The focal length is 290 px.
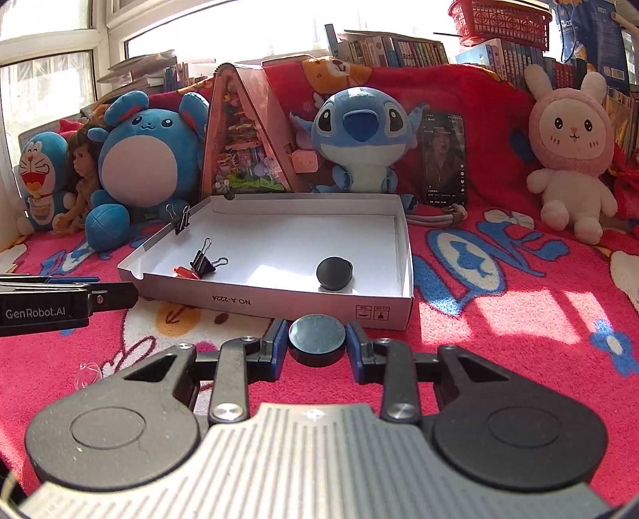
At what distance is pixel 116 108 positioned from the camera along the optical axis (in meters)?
0.373

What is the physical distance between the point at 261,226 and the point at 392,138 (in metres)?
0.217

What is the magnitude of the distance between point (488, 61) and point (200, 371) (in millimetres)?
588

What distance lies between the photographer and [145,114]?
0.408 metres

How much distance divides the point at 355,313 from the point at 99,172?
1.598 feet

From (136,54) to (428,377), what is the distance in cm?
108.3

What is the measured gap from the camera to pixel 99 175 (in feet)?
1.346

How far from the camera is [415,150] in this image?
444mm

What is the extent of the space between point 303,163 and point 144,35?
780 mm

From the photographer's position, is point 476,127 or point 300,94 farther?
point 300,94

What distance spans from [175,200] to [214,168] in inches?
3.52

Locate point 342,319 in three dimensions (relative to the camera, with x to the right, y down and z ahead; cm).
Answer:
(2.1, 5.2, 23.3)

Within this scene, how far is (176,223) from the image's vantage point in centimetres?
37.7

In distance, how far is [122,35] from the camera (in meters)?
0.603

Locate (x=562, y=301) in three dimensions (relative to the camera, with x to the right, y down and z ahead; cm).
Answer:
(25.5, 4.9, 22.6)

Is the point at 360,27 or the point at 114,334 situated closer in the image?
the point at 114,334

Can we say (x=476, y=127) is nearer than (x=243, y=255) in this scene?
No

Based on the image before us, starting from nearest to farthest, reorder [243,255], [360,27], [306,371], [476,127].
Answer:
[306,371] < [243,255] < [476,127] < [360,27]

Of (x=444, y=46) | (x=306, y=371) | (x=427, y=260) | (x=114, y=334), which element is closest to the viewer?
(x=306, y=371)

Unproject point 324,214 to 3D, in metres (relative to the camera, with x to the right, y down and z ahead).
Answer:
(0.013, -0.057, 0.427)

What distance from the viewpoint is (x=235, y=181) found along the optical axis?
0.454m

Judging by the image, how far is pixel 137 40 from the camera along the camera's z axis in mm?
639

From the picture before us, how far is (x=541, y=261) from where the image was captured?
28.5 centimetres
